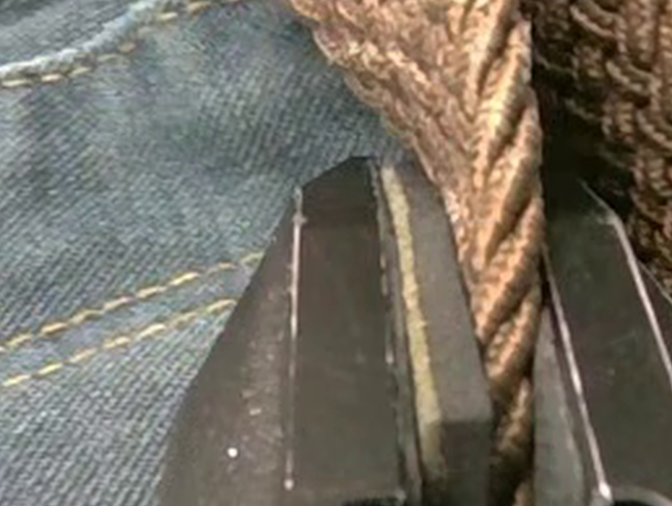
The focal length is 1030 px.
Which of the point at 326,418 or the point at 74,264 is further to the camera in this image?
the point at 74,264

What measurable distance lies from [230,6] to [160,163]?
20mm

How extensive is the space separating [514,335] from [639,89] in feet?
0.082

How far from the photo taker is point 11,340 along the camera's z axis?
0.113m

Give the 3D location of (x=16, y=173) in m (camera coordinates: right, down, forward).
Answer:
(-0.037, -0.009, 0.120)

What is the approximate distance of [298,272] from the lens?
67 mm

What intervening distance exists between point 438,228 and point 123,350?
0.161 feet

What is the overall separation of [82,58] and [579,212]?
72mm

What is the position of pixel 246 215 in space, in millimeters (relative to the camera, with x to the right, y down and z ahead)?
(-10, -4, 111)

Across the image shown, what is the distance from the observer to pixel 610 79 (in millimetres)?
79

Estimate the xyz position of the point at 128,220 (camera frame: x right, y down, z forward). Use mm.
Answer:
(-23, -4, 114)

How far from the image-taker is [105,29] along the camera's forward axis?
12.4 centimetres

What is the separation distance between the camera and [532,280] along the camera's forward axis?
0.216 feet

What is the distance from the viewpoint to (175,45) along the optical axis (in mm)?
119

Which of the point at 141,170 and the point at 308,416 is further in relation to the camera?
the point at 141,170

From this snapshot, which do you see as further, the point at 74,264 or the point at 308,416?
the point at 74,264

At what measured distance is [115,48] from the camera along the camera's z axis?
0.122 m

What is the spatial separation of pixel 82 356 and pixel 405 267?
5.3 cm

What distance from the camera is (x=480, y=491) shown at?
0.062 meters

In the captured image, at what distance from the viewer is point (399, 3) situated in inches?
2.84
